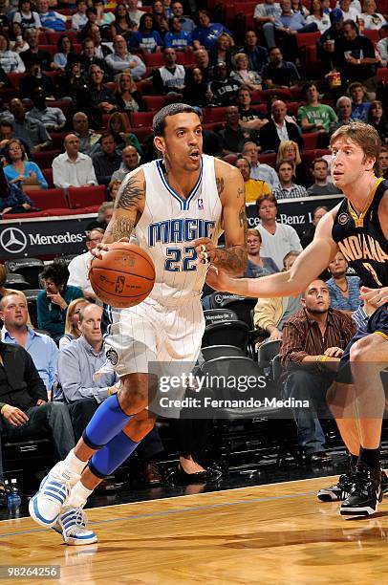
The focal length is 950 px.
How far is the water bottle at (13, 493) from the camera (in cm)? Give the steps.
Endpoints: (12, 478), (14, 508)
True size ≈ 20.6 cm
Apparent size = √((14 − 12)² + (508 − 478)²) = 30 px
Depth = focal length × true size ÷ apparent size = 950 × 20.6 ÷ 30 = 652.3 cm
